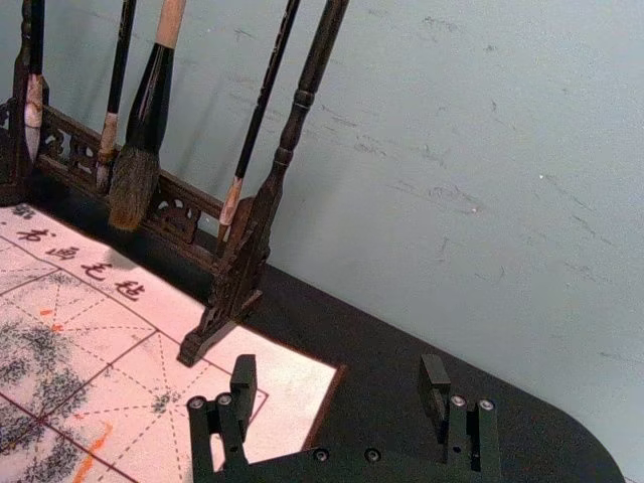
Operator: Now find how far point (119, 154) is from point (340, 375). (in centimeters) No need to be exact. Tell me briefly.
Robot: approx 24 centimetres
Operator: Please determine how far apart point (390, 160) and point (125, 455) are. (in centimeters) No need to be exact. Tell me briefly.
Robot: About 31 centimetres, straight-line.
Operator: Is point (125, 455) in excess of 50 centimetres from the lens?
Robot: Nope
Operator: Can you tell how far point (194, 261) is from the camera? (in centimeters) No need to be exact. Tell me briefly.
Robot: 32 centimetres from the camera.
